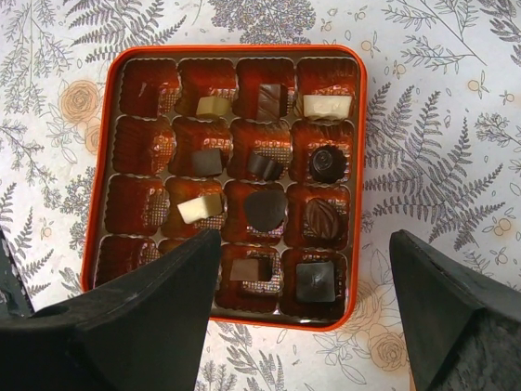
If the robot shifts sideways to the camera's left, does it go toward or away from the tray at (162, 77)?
Toward.
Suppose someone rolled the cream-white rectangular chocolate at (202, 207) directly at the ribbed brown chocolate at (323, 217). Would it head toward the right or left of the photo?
Right.
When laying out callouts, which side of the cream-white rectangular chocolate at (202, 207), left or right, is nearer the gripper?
Right.
